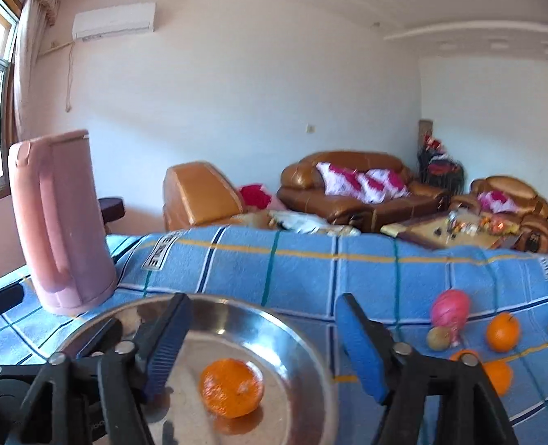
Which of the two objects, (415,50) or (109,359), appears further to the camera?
(415,50)

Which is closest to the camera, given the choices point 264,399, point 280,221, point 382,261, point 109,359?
point 109,359

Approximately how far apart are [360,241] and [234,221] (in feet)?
2.84

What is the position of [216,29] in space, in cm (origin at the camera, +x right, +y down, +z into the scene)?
(-55.3, -197.5, 194.8)

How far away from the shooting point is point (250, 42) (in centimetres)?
215.3

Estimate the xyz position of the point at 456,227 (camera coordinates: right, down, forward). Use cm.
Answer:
(132.4, 2.1, 147.7)

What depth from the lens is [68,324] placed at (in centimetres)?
21.3

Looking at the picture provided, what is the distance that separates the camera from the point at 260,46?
2.21 metres

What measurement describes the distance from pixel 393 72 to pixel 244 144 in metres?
2.83

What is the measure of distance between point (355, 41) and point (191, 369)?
3.88 meters

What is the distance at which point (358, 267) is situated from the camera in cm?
28.4

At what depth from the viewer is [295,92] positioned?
2545mm

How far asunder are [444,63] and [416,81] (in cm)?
70.0

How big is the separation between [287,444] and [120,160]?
2.39m

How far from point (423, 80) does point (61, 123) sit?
5.30m

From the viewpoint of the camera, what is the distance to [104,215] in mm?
1484

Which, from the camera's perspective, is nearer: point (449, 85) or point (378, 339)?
point (378, 339)

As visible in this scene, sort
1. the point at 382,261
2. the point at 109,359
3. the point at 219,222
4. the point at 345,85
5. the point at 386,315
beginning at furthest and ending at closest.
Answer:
the point at 345,85 > the point at 219,222 > the point at 382,261 > the point at 386,315 > the point at 109,359

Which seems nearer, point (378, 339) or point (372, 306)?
point (378, 339)

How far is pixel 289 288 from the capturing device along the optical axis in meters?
0.28

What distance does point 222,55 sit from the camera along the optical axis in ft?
6.81

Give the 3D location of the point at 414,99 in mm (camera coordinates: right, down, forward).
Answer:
(2475, -2161, 3526)

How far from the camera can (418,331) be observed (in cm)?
22.7
